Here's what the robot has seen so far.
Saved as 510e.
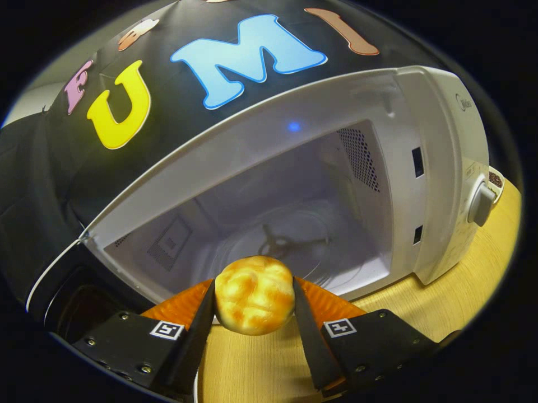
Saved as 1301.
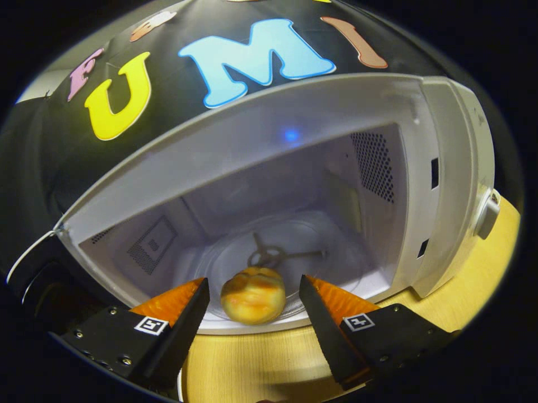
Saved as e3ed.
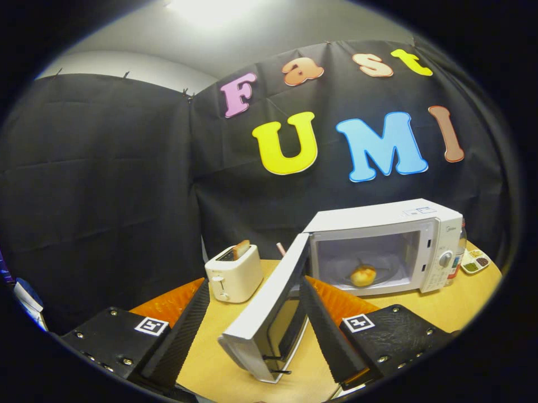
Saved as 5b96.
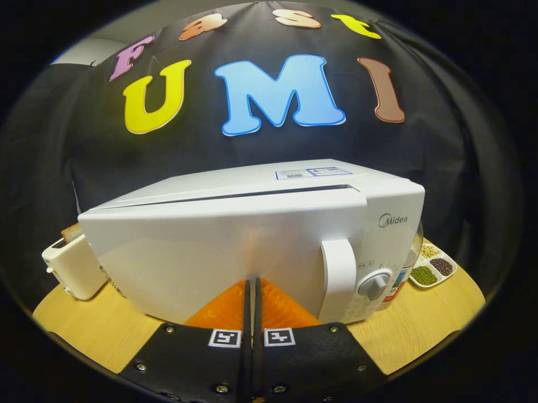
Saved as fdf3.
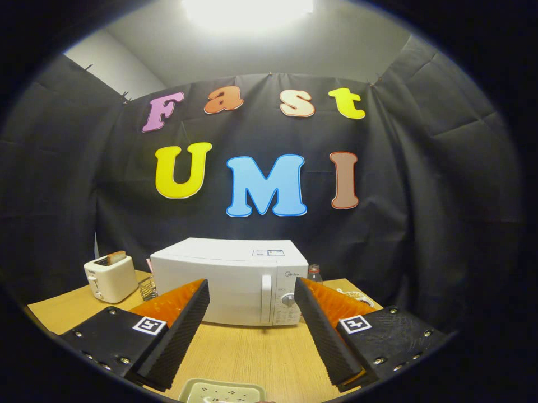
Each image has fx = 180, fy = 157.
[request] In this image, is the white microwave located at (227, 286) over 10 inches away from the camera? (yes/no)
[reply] Yes.
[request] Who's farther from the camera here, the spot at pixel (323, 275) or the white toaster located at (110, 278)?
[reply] spot at pixel (323, 275)
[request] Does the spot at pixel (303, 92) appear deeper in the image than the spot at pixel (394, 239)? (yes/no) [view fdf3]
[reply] Yes.
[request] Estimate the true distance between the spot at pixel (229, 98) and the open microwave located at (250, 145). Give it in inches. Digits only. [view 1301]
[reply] 15.3
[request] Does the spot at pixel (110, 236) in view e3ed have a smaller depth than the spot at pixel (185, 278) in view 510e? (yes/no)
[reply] No.
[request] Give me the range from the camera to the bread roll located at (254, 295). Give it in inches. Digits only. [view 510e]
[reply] 4.1
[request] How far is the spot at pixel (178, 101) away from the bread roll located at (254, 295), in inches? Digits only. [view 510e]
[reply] 20.0
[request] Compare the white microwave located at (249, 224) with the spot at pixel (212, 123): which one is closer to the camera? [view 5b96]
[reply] white microwave located at (249, 224)
